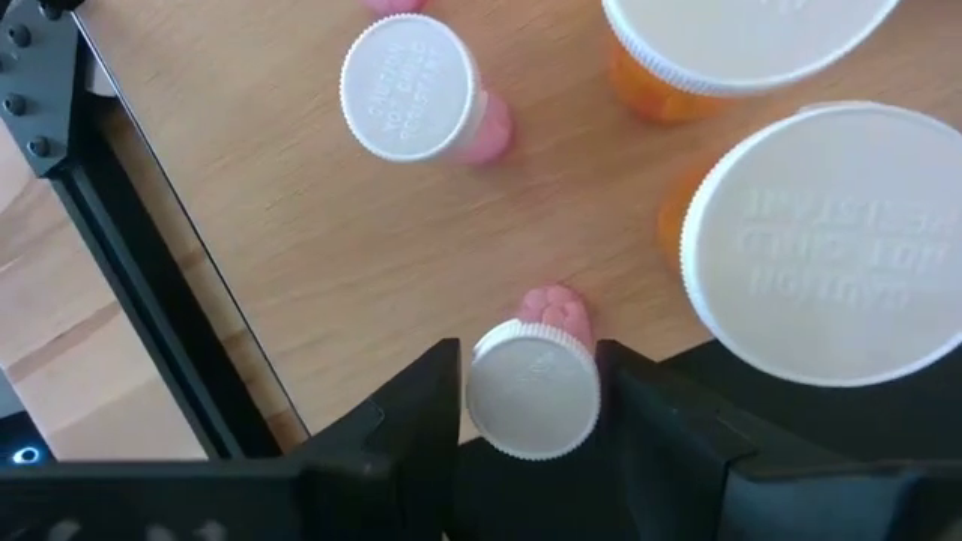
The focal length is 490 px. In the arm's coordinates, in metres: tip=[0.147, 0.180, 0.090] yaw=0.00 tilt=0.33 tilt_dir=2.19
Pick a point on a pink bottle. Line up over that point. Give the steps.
Pink bottle: at (529, 394)
Where the gripper would land: (530, 360)
Gap right in the image ≈ 0.001 m
Gap up in the image ≈ -0.003 m
Image right, in the arm's axes = (cos(yaw), sin(yaw)) = (cos(0.00), sin(0.00)) = (1.000, 0.000)
Image up, in the arm's axes = (-sin(yaw), cos(yaw)) = (0.000, 1.000)
Move = gap right · image right + gap up · image up = 0.001 · (1.000, 0.000) + (-0.003) · (0.000, 1.000) = (0.001, -0.003) m
New position = tip + move = (0.147, 0.180) + (0.001, -0.003) = (0.148, 0.177) m
Length of the move = √(0.001² + (-0.003)²) = 0.003 m
Lined up before the move (within 0.02 m)? 0.003 < 0.02, so yes
